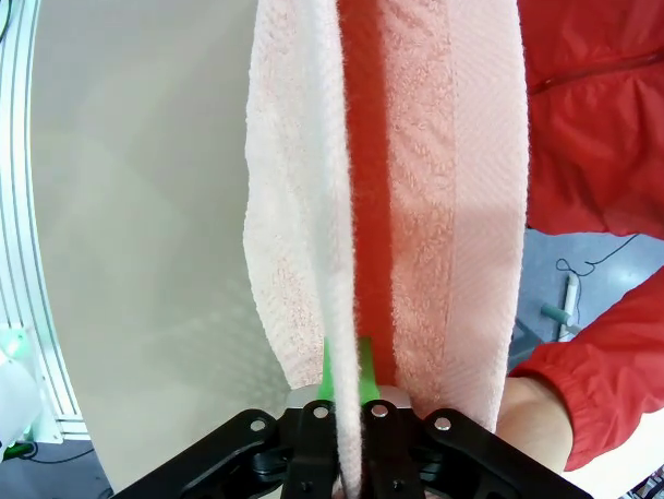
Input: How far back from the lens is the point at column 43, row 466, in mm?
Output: I'd say 1314 mm.
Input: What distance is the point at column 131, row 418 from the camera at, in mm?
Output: Roughly 463 mm.
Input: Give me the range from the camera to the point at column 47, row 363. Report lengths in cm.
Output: Approximately 55 cm.
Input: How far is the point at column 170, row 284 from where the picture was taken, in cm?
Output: Roughly 44 cm from the viewpoint.
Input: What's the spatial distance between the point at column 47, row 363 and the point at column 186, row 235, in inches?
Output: roughly 16 in
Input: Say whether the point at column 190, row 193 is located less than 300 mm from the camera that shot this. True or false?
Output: False
